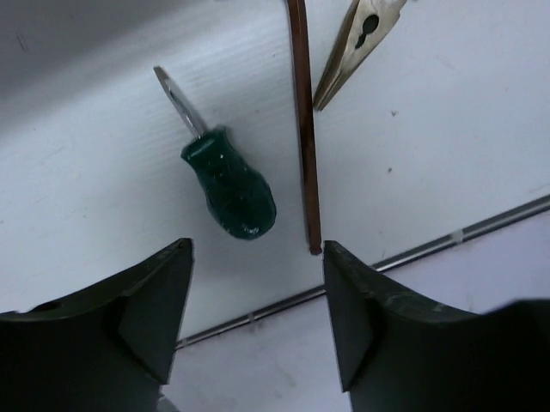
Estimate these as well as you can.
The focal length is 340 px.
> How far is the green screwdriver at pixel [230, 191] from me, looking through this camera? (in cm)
17.0 cm
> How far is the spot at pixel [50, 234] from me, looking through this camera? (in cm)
19.6 cm
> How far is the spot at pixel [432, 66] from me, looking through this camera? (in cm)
18.1 cm
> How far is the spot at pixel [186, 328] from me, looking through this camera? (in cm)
24.5 cm
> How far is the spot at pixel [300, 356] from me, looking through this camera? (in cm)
27.2 cm
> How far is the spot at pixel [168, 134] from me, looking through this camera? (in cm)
17.8 cm
